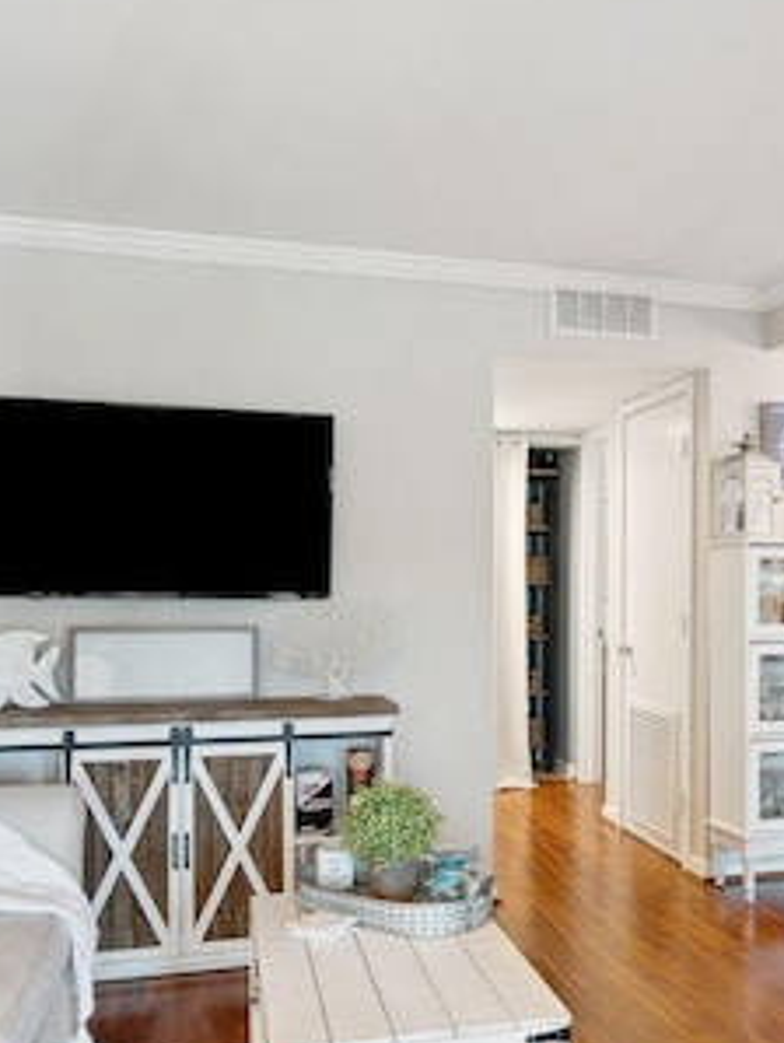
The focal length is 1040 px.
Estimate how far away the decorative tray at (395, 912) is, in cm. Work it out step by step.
Edges: (299, 905), (493, 909)
Physical size ≈ 39.2 cm
Size in pixels = √((493 − 299)² + (909 − 905)²) = 194 px
Depth = focal length × physical size ÷ size in pixels = 1040 × 39.2 ÷ 194 = 210.1 cm
